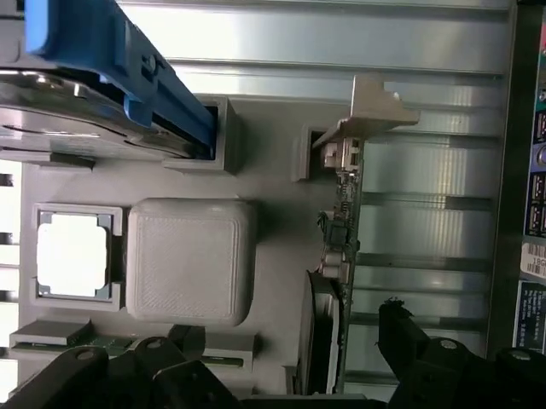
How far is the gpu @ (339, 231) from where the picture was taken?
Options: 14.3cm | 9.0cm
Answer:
14.3cm
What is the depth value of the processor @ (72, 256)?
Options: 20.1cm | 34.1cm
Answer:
20.1cm
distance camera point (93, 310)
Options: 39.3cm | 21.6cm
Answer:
21.6cm
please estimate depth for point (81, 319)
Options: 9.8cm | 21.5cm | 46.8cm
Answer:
21.5cm
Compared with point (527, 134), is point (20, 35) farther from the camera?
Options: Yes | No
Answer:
No
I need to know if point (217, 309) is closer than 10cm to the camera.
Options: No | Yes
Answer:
Yes
